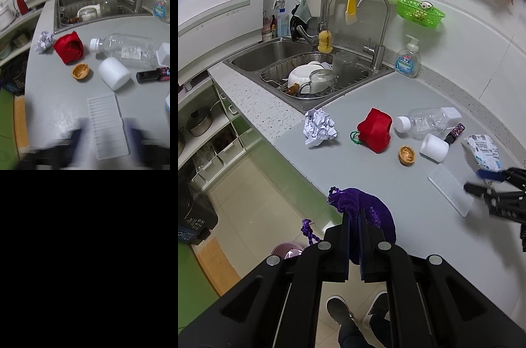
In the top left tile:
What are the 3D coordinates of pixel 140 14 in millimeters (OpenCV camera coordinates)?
(198, -286, 332)

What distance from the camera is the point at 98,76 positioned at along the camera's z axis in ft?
0.717

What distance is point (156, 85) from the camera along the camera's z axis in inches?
7.19

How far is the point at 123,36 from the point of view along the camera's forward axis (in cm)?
19.2

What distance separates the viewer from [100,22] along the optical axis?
0.333 metres

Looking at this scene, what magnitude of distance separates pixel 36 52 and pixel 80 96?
0.720 feet

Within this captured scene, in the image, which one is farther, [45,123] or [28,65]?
[28,65]

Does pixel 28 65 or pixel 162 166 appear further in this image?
pixel 28 65

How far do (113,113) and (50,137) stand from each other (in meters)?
0.121

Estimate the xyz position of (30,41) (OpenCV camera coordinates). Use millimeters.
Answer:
(-703, -547, 1197)

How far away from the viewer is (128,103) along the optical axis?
17.8cm

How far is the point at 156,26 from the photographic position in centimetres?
28.5

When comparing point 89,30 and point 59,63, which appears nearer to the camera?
point 59,63

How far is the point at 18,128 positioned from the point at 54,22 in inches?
49.79

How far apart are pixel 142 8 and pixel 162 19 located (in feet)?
0.417

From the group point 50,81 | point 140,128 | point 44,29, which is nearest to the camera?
point 140,128

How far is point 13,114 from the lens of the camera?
1.205m

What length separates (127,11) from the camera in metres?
0.378

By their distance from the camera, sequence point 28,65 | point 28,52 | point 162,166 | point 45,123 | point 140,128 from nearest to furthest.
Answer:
1. point 162,166
2. point 140,128
3. point 45,123
4. point 28,65
5. point 28,52

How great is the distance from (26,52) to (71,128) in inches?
59.86

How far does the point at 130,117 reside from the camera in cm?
16.5

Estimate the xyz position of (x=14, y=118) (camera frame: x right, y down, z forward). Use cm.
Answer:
(-95.1, 40.5, 119.3)

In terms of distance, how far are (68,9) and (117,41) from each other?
0.533 meters
